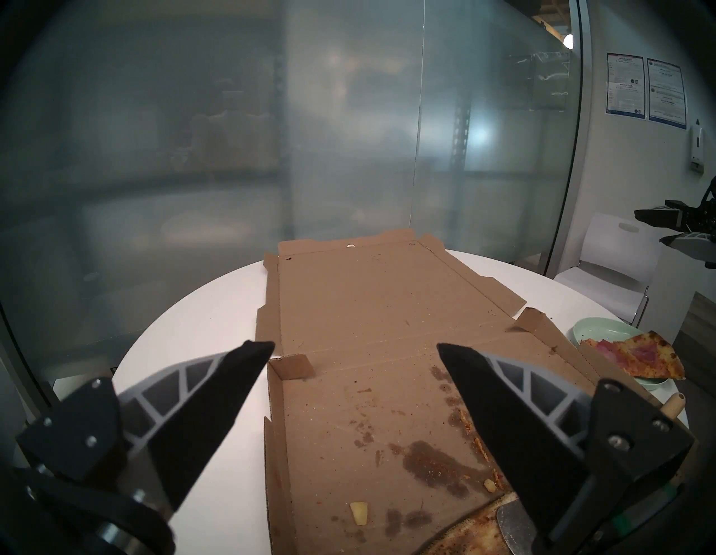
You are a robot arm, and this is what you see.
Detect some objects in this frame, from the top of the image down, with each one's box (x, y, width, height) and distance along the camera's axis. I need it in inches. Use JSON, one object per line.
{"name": "open cardboard pizza box", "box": [256, 230, 404, 325], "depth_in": 10.2}
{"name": "light green plate", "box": [570, 318, 97, 72], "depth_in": 17.1}

